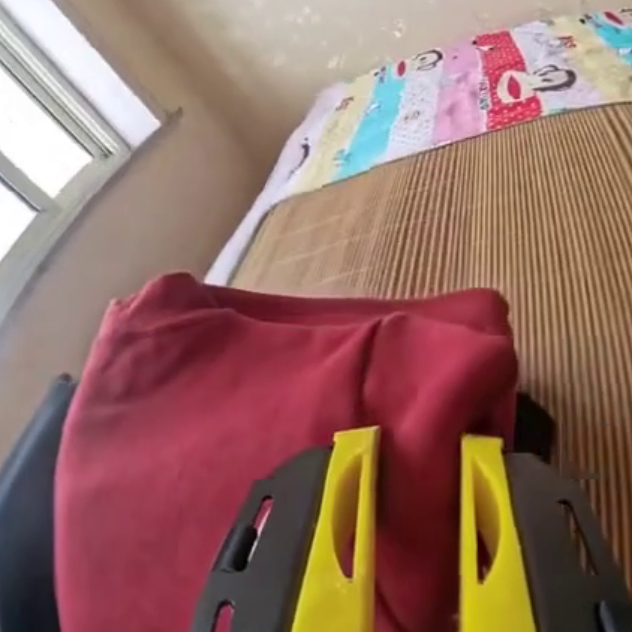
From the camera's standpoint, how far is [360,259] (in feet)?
2.274

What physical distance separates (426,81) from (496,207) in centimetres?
79.4

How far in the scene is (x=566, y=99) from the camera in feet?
2.403

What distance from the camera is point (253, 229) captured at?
3.429 ft

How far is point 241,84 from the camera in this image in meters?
1.606

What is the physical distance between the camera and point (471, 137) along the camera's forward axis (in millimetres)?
802

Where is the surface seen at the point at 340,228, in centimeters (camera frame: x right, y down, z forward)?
(4.2, -16.4, 80.2)

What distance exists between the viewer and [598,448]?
0.289 meters

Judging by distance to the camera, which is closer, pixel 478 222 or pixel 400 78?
pixel 478 222

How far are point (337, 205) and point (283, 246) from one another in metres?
0.134

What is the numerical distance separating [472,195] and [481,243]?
13.3 cm

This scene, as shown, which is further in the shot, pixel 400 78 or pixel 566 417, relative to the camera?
pixel 400 78

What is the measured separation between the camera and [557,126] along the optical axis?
67.2 cm

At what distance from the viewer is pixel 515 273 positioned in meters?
0.482

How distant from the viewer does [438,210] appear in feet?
2.204

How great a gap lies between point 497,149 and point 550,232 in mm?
295

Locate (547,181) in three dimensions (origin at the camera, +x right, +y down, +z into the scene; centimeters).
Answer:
(32.8, -22.1, 57.2)

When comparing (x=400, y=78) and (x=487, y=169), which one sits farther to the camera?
(x=400, y=78)

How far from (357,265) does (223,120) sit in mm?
1360

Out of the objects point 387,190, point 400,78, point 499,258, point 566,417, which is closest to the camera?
point 566,417

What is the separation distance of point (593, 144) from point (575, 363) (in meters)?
0.450

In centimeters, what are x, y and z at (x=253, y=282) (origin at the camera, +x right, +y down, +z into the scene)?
(-12.2, -6.8, 85.5)

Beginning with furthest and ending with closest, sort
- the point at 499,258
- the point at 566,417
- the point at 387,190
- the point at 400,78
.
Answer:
the point at 400,78, the point at 387,190, the point at 499,258, the point at 566,417
